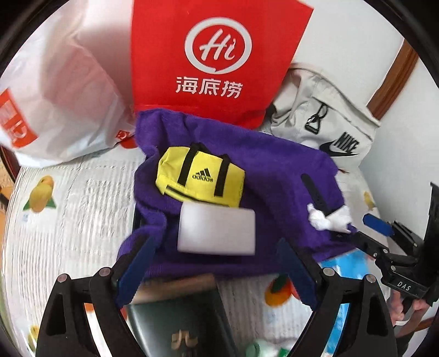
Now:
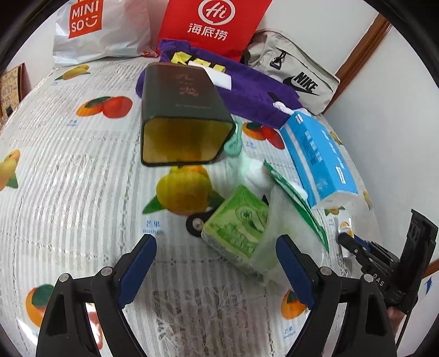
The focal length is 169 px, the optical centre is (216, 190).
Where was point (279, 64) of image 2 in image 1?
[317, 125]
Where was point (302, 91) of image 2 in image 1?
[341, 155]
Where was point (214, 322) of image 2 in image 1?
out of view
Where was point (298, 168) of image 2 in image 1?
hidden
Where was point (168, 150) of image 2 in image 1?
out of view
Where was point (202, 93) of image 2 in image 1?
out of view
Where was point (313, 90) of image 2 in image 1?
[353, 150]
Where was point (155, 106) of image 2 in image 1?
out of view
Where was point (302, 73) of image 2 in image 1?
[344, 134]
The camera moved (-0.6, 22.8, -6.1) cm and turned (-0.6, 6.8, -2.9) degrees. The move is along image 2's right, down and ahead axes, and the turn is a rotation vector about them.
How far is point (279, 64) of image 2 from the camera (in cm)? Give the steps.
In image 1: (317, 125)
Lens distortion: too large to triangulate
Estimated depth ≈ 34.1 cm
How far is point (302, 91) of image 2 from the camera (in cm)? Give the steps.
In image 1: (341, 155)
Lens distortion: too large to triangulate
Estimated depth ≈ 39.5 cm
